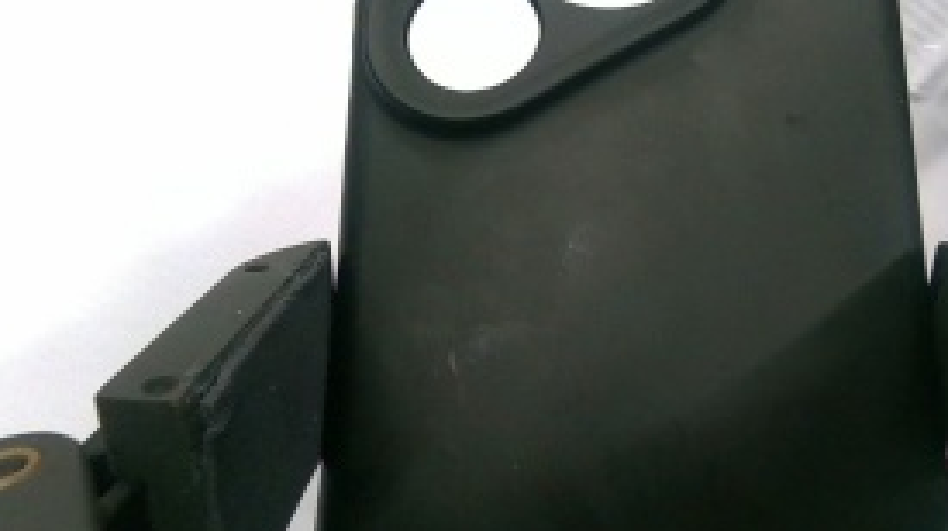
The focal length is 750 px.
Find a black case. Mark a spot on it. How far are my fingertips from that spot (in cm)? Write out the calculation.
Where the fingertips would meet: pixel (618, 289), depth ≈ 11.2 cm
Black case: pixel (636, 508), depth ≈ 8.0 cm
Forward = object depth - fingertip depth = 8.0 - 11.2 = -3.2 cm
Right of the fingertips ≈ -0.1 cm
Down from the fingertips ≈ 2.3 cm
Total distance = √(forward² + right² + down²) = √((-3.2)² + (-0.1)² + 2.3²) = 3.9 cm
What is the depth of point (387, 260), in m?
0.088
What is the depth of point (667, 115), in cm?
9.2
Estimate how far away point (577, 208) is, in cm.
8.9
